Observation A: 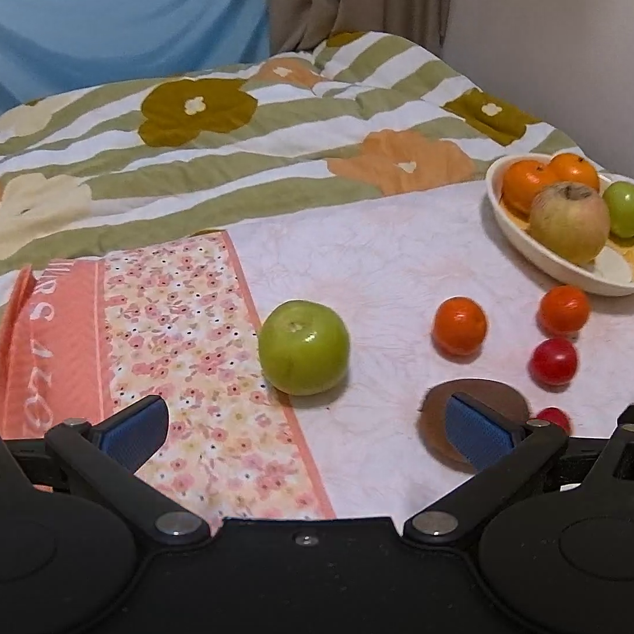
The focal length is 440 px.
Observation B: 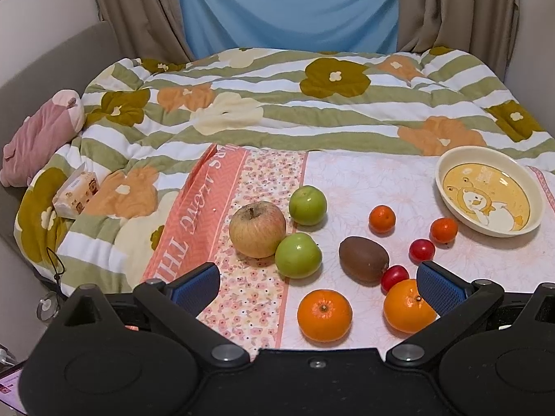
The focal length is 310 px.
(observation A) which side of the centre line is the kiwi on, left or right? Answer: Right
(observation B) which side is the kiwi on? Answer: Right
